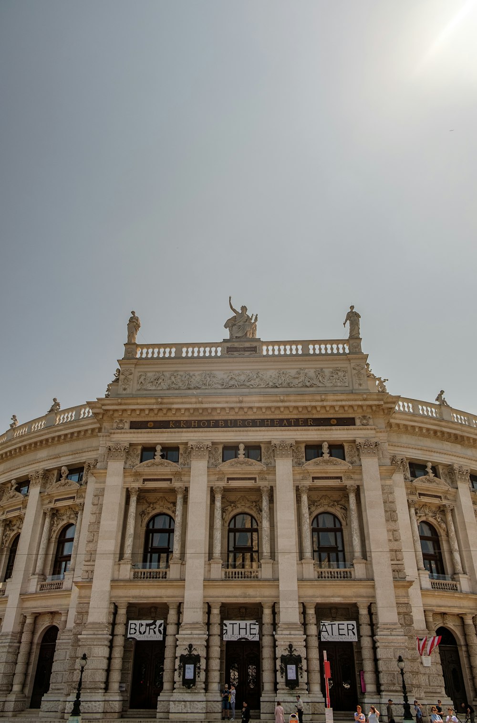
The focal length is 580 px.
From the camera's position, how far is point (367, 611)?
1220 inches

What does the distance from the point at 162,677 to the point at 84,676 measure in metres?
4.08

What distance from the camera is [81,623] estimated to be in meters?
31.6

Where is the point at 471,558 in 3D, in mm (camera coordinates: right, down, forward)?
(14344, 12113, 35969)

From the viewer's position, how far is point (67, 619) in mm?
33938

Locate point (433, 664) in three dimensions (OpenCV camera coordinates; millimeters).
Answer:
(10692, 16608, 32062)

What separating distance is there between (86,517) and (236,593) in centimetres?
1083

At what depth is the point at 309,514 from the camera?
34.4 metres

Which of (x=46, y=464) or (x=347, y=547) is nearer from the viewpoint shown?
(x=347, y=547)

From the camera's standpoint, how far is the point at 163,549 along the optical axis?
34.5 meters

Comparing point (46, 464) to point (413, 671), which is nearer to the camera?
point (413, 671)

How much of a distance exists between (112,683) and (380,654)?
542 inches

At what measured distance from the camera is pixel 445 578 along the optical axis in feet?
116

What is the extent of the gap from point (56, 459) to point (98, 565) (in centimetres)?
996

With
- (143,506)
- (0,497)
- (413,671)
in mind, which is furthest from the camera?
(0,497)

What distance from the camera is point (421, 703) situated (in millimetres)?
29891

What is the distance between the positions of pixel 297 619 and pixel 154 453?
12.6 metres

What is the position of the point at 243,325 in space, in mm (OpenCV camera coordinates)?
(371, -2435, 39500)

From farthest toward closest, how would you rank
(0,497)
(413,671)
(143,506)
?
(0,497) > (143,506) > (413,671)

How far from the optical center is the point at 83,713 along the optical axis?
28.9 meters

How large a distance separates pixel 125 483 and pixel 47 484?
8.30m

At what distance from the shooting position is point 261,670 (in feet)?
101

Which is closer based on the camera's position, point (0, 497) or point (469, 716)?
point (469, 716)
